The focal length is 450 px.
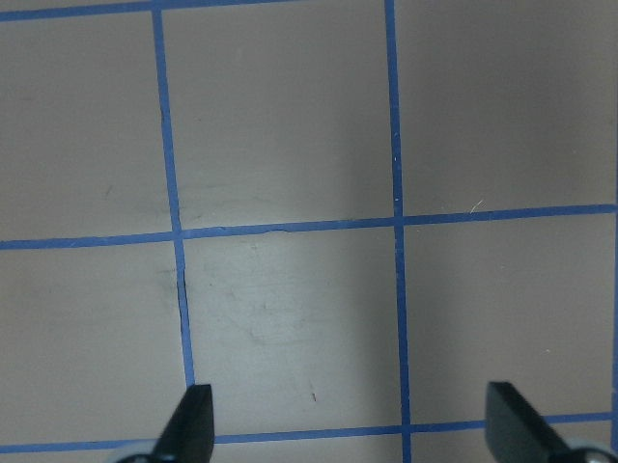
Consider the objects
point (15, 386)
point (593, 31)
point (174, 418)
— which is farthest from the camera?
point (15, 386)

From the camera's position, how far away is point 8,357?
19.66 inches

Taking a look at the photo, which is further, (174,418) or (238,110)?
(238,110)

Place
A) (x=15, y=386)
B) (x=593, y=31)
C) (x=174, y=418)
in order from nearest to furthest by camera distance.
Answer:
(x=174, y=418), (x=593, y=31), (x=15, y=386)

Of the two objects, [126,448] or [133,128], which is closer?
[133,128]

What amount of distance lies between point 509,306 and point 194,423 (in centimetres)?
44.7

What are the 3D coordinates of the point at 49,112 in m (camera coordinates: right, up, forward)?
(-0.278, 0.125, 0.470)

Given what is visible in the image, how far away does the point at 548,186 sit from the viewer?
1.573 ft

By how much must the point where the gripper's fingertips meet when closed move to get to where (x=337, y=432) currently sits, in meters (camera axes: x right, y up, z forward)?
(0.016, -0.173, 0.350)

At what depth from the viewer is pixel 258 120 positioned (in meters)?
0.472

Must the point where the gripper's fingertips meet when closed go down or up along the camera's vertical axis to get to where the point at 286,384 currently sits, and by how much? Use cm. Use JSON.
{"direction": "down", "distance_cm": 11.5}

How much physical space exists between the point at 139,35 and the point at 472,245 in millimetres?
417

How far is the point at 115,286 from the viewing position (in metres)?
0.491

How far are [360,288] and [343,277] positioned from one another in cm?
2.3

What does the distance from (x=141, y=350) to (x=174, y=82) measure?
295mm

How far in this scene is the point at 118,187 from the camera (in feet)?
1.572

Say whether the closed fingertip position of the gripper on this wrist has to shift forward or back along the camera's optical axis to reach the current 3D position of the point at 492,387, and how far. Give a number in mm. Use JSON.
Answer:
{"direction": "back", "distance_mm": 19}

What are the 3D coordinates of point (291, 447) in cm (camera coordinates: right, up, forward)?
(-2.5, -24.9, 51.2)

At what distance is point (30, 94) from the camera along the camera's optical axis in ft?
1.537

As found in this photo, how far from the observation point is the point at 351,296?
493 mm

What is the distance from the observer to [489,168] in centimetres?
47.8

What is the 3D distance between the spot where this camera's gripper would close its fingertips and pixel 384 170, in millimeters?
347

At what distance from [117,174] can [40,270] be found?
0.138 meters

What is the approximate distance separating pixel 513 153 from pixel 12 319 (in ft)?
1.896

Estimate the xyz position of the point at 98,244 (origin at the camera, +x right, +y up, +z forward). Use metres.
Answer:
(-0.233, -0.015, 0.486)

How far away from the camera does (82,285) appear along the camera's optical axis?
491 millimetres
